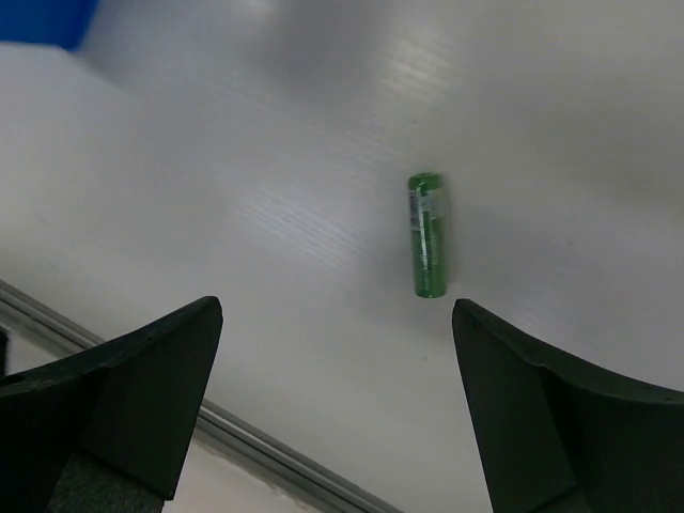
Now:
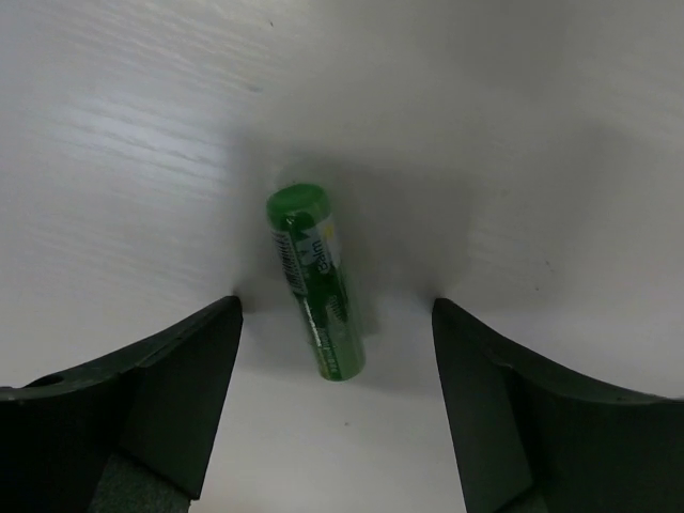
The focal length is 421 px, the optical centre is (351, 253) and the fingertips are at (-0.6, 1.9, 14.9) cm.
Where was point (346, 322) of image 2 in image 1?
[439, 255]
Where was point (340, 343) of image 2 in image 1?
[434, 268]
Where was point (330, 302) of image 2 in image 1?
[433, 239]
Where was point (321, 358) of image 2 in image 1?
[419, 277]
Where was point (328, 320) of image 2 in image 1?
[430, 249]
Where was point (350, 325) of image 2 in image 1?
[441, 258]
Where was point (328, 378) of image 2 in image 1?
[420, 295]
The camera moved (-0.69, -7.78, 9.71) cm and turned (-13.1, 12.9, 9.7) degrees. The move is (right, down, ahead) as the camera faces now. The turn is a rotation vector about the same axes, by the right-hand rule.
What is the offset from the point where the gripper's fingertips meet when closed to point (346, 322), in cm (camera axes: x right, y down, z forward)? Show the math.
Match in image 1: (439, 255)
Lens distortion: small
Without the rotation = (439, 255) rotated by (13.1, -12.9, -9.7) degrees = (335, 151)
Disparity in y = 151 − 322 = -171 px
Pixels from centre = 151 − 253 = -102 px
Depth = (focal length × move down − pixels from centre × move ahead) ÷ disparity = (421 × (-7.78) − (-102) × 9.71) ÷ (-171) = (-3275.38 − (-990.42)) ÷ (-171) = -2284.96 ÷ (-171) = 13.4 cm
Right of the camera = (x − centre x) × depth ÷ focal length = (346 − 351) × 13.4 ÷ 421 = -0.2 cm
Down from the camera = (y − centre y) × depth ÷ focal length = (322 − 253) × 13.4 ÷ 421 = 2.2 cm
Offset = (right, down, depth) − fingertips = (-0.2, 2.2, 13.4) − (-0.6, 1.9, 14.9) = (0.4, 0.3, -1.5) cm
Between the fingers? yes
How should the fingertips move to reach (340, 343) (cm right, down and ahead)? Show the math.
Match in image 1: (434, 268)
Lens distortion: small
Without the rotation = (434, 268) rotated by (13.1, -12.9, -9.7) degrees = (332, 165)
Disparity in y = 165 − 343 = -178 px
Pixels from centre = 165 − 253 = -88 px
Depth = (focal length × move down − pixels from centre × move ahead) ÷ disparity = (421 × (-7.78) − (-88) × 9.71) ÷ (-178) = (-3275.38 − (-854.48)) ÷ (-178) = -2420.9 ÷ (-178) = 13.6 cm
Right of the camera = (x − centre x) × depth ÷ focal length = (340 − 351) × 13.6 ÷ 421 = -0.4 cm
Down from the camera = (y − centre y) × depth ÷ focal length = (343 − 253) × 13.6 ÷ 421 = 2.9 cm
Offset = (right, down, depth) − fingertips = (-0.4, 2.9, 13.6) − (-0.6, 1.9, 14.9) = (0.2, 1.0, -1.3) cm
Between the fingers? yes
